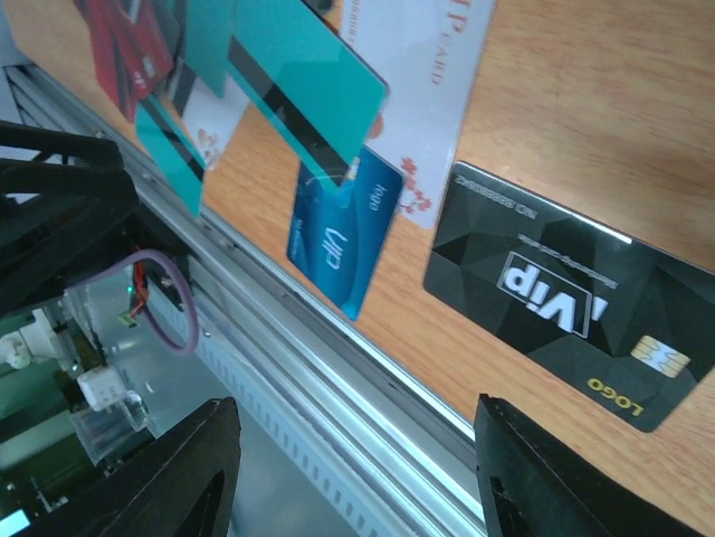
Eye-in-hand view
From the jaws, how far left or right is the blue card at pixel column 341, row 224? Measure in centimeters.

left: 0.7 centimeters

From the jaws, how far left or right is the white VIP card at pixel column 422, row 45? Measure in centimeters.

right: 1.9 centimeters

From the jaws, how far left or right is the black VIP card at pixel column 609, row 312? Measure in centimeters.

right: 7.0 centimeters

Homework: in the wrist camera image, how far above or below the gripper axis is the black VIP card at pixel column 609, row 312? Measure in centimeters.

up: 0.7 centimeters

Please estimate how far the blue card at pixel column 341, row 224 lies ahead of the gripper tips along its pointing axis. Measure in centimeters.

10.6 centimeters

Moving forward 20 centimeters along where it's aimed, does the hand stay short of the white VIP card at pixel column 422, row 45?

nope

